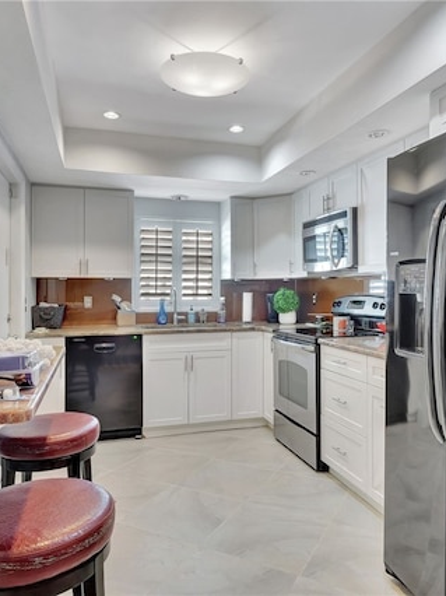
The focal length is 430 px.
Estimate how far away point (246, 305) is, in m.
4.570
